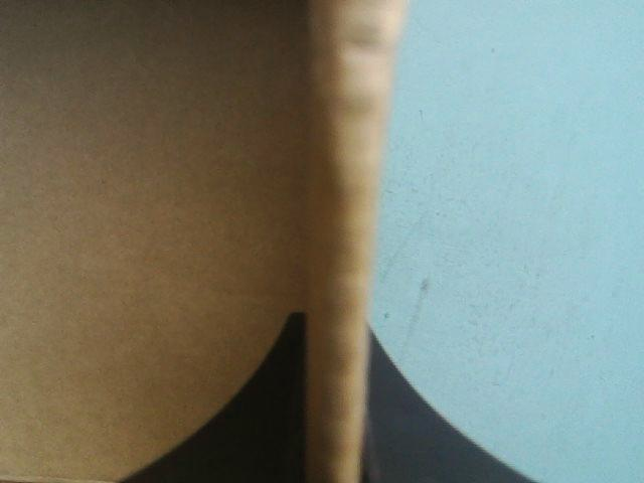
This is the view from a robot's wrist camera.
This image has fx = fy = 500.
| farther target (point <197, 469>, point <502, 264>) | point <502, 264> |
| greater camera distance (point <407, 266>, point <104, 45>) | point <407, 266> |
| straight-line distance point <502, 264> to point <632, 249> | 10.6 cm |
| point <419, 214> depth estimate | 39.7 cm |
| point <576, 121> distance from lens | 42.0 cm |
